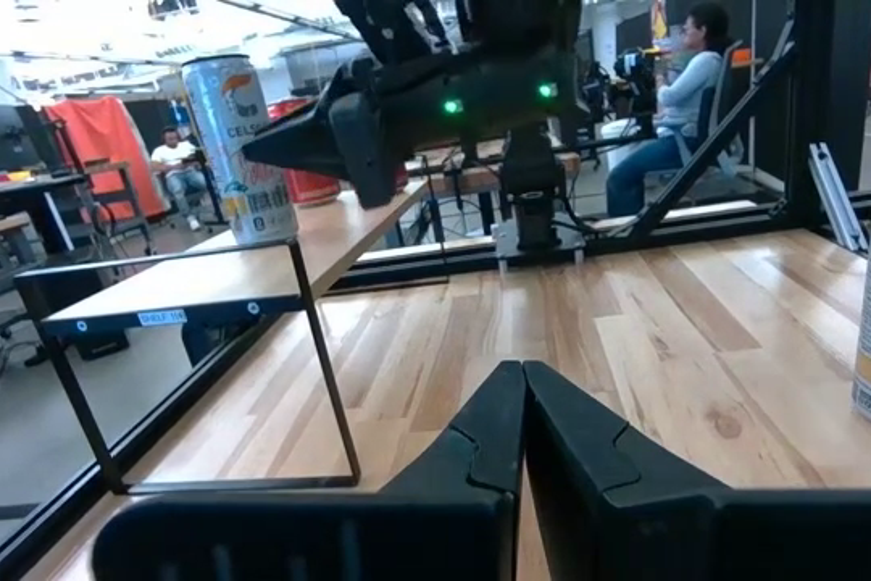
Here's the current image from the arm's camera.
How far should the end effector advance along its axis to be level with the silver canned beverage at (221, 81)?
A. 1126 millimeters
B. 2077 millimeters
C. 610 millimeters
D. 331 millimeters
D
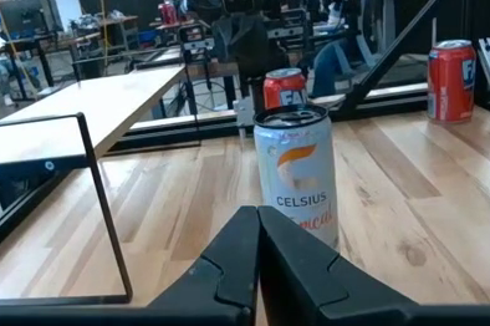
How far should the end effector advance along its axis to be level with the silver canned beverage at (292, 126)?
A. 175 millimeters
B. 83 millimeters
A
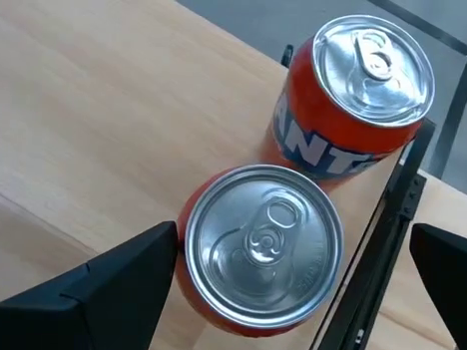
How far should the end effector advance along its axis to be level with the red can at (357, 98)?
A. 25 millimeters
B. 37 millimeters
B
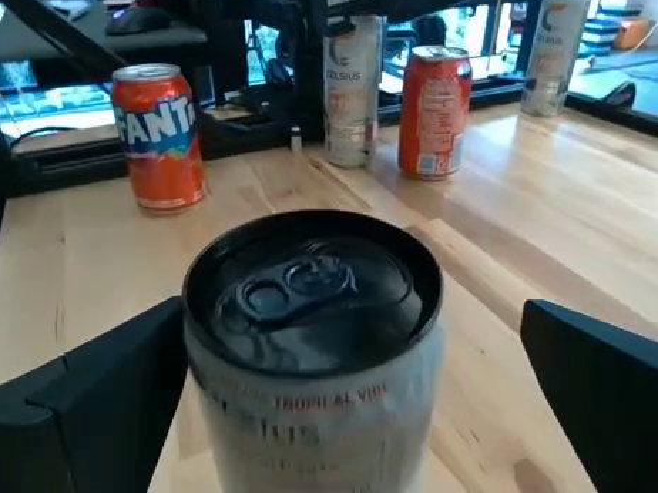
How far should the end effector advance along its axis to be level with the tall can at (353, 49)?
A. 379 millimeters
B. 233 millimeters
A
